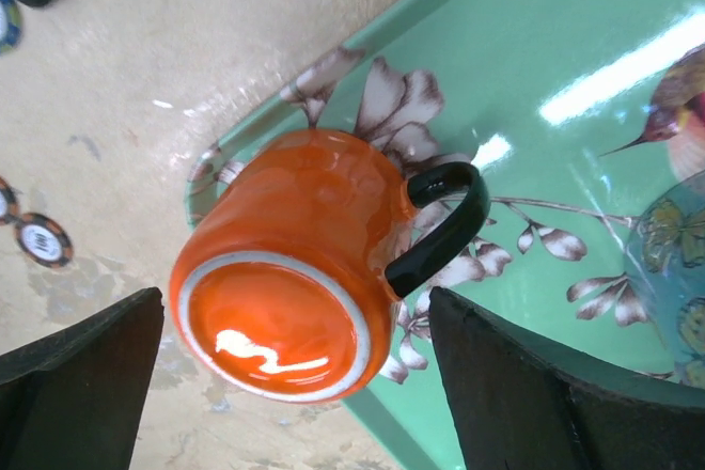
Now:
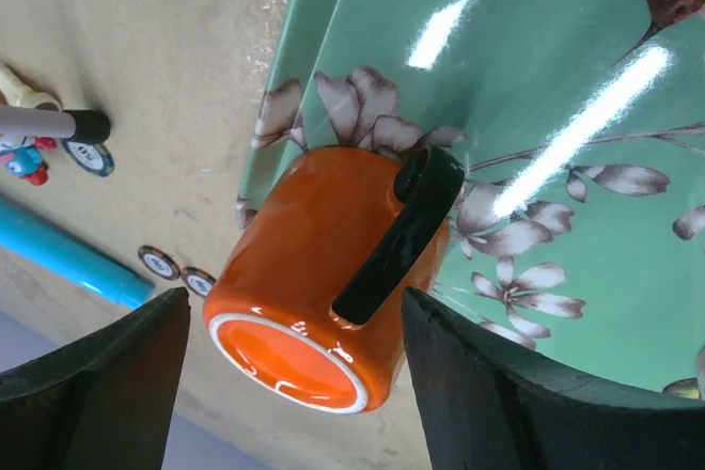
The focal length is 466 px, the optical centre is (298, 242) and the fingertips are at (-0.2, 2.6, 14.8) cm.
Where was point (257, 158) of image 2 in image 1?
[270, 111]
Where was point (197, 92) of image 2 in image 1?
[219, 14]
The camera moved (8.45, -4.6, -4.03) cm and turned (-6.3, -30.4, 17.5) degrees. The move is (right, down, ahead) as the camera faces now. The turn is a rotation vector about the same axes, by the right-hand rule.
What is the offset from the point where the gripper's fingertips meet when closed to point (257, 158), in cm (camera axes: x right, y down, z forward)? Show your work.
Same point in image 1: (270, 111)
Lens distortion: small
With the camera's turn undone = (270, 111) rotated by (6.3, 30.4, -17.5) degrees = (479, 13)
Parallax in x = 479 − 257 = 222 px
Pixels from centre = 479 − 298 = 181 px
Depth = (focal length × move right − pixels from centre × move ahead) ÷ parallax = (466 × 8.45 − 181 × (-4.03)) ÷ 222 = (3937.7 − (-729.43)) ÷ 222 = 4667.13 ÷ 222 = 21.0 cm
Right of the camera = (x − centre x) × depth ÷ focal length = (257 − 298) × 21.0 ÷ 466 = -1.8 cm
Down from the camera = (y − centre y) × depth ÷ focal length = (158 − 242) × 21.0 ÷ 466 = -3.8 cm
Offset = (right, down, depth) − fingertips = (-1.8, -3.8, 21.0) − (-0.2, 2.6, 14.8) = (-1.6, -6.4, 6.2) cm
Between the fingers? no
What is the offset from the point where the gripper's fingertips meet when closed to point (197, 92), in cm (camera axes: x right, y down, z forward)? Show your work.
Same point in image 1: (219, 14)
Lens distortion: small
With the camera's turn undone = (219, 14) rotated by (6.3, 30.4, -17.5) degrees = (392, -59)
Parallax in x = 392 − 197 = 195 px
Pixels from centre = 392 − 298 = 94 px
Depth = (focal length × move right − pixels from centre × move ahead) ÷ parallax = (466 × 8.45 − 94 × (-4.03)) ÷ 195 = (3937.7 − (-378.82)) ÷ 195 = 4316.52 ÷ 195 = 22.1 cm
Right of the camera = (x − centre x) × depth ÷ focal length = (197 − 298) × 22.1 ÷ 466 = -4.8 cm
Down from the camera = (y − centre y) × depth ÷ focal length = (92 − 242) × 22.1 ÷ 466 = -7.1 cm
Offset = (right, down, depth) − fingertips = (-4.8, -7.1, 22.1) − (-0.2, 2.6, 14.8) = (-4.6, -9.7, 7.3) cm
Between the fingers? no
